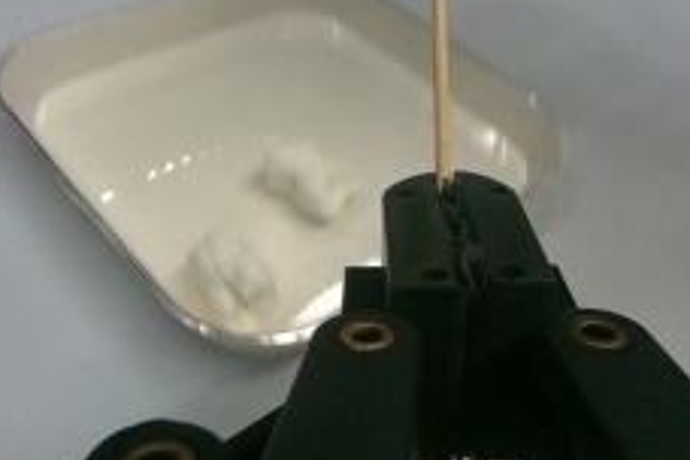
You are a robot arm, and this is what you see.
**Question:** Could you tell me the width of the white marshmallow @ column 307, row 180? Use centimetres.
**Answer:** 1.7

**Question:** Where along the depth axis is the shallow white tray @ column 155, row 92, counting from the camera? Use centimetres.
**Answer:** 24.1

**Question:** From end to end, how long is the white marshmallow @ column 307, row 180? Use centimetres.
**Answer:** 3.1

